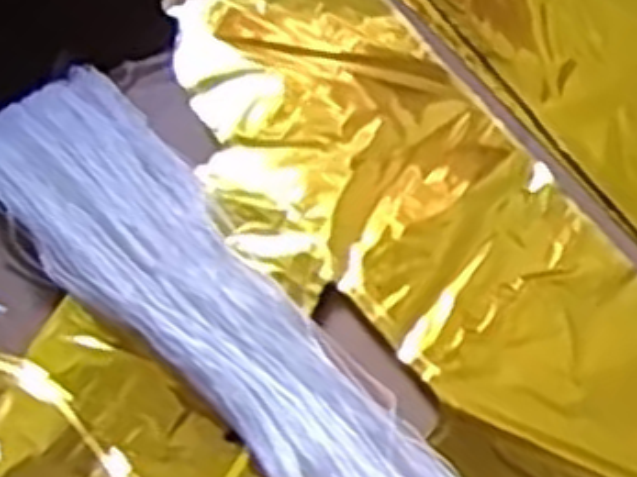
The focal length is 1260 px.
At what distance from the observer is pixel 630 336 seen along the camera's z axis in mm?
481

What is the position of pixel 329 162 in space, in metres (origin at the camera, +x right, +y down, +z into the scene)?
(0.005, -0.033, 0.550)

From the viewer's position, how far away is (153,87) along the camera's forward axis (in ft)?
1.97

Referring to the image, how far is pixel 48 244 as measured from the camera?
52.4 centimetres

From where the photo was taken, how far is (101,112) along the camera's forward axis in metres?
0.57

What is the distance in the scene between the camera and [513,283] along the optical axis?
50.1 cm

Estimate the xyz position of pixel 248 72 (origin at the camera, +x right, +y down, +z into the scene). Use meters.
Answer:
(-0.032, -0.078, 0.594)

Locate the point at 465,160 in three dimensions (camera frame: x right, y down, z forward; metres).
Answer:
(0.064, -0.034, 0.543)

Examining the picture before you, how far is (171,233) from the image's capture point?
513 millimetres

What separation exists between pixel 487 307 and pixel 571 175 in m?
0.08

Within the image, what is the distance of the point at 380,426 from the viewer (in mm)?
446

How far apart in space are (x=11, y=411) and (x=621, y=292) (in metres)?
0.24

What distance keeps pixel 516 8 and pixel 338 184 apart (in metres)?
0.14

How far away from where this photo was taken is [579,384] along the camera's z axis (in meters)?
0.47

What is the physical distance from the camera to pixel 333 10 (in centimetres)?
61.3
